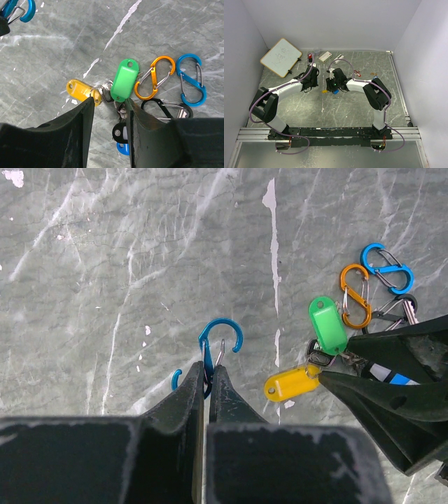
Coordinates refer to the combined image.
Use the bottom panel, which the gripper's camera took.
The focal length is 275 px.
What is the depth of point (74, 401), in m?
0.209
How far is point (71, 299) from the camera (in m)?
0.200
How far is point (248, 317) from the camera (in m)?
0.215
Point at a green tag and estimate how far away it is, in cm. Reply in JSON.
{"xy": [327, 325], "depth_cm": 21.6}
